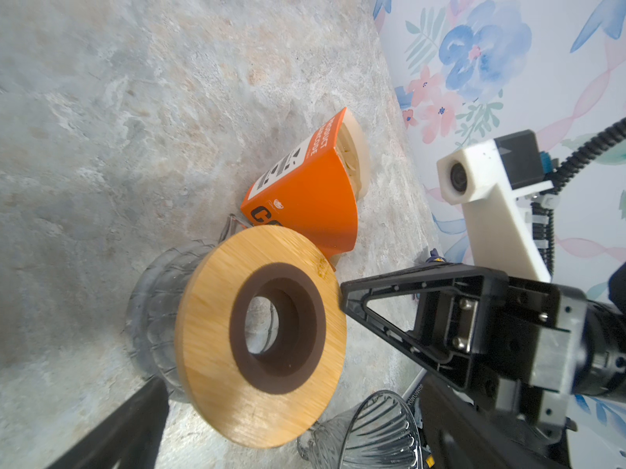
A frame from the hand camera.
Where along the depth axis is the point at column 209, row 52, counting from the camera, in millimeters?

About 273mm.

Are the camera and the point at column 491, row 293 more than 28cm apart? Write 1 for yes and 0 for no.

0

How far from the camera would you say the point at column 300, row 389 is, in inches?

About 5.3in.

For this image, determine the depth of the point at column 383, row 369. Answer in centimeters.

About 35.5cm.

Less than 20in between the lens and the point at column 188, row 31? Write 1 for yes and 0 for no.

1

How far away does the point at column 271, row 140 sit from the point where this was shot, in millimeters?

About 306mm.

